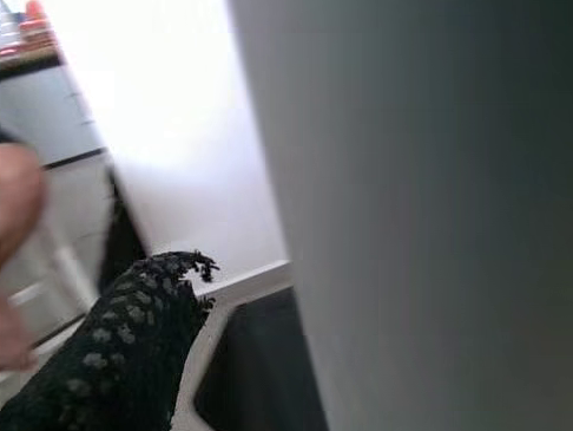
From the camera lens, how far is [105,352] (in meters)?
0.067

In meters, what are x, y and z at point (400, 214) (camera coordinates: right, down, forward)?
(0.017, 0.000, 0.069)

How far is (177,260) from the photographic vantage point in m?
0.091

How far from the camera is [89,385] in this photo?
0.212 ft

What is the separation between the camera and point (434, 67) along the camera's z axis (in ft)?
0.195

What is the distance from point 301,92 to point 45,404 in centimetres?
5.7

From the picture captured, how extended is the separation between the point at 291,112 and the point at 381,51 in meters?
0.019

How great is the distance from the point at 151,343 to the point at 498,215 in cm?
5.3

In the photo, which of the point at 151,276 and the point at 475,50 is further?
the point at 151,276

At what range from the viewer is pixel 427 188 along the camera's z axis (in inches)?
2.57

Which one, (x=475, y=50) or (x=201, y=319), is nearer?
(x=475, y=50)

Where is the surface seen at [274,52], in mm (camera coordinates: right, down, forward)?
(-2, -26, 77)

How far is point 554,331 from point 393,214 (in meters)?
0.027

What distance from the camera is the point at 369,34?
6.4 cm

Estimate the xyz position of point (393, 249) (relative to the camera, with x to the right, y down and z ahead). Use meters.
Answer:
(0.017, 0.005, 0.073)

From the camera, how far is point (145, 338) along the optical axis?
0.073 m

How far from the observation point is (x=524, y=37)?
0.053 m

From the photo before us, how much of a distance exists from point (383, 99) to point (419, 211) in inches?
0.65

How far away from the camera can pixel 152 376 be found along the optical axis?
71 mm

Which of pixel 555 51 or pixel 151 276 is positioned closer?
pixel 555 51
